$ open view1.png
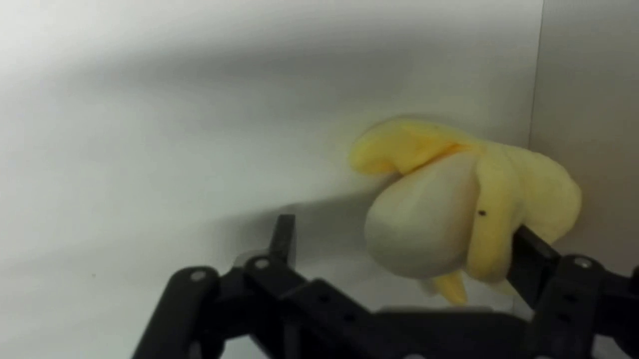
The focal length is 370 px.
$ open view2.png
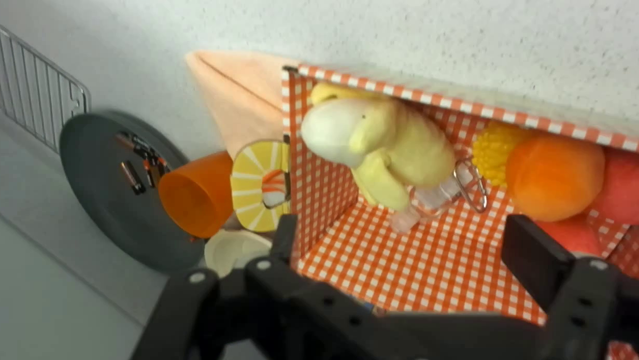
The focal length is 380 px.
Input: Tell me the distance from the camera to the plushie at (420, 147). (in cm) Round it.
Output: 25 cm.
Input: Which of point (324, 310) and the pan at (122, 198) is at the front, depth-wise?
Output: Point (324, 310).
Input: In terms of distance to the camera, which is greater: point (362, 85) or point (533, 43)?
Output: Point (533, 43).
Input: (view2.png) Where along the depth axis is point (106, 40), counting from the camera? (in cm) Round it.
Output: 41 cm.
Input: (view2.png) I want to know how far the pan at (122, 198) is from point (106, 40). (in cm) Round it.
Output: 22 cm.
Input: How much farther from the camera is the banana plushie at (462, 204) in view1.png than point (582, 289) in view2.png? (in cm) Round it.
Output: 5 cm.
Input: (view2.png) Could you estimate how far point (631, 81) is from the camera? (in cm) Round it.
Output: 24 cm.
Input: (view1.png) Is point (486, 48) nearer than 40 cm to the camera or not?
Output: Yes.
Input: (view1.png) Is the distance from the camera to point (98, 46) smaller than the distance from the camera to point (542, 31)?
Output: Yes.
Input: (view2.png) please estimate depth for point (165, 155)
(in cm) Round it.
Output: 44 cm.
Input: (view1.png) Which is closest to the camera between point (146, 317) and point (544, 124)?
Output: Point (146, 317).
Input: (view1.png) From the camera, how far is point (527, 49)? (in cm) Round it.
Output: 19 cm.
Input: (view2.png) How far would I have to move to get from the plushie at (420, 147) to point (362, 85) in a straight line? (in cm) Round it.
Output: 7 cm.
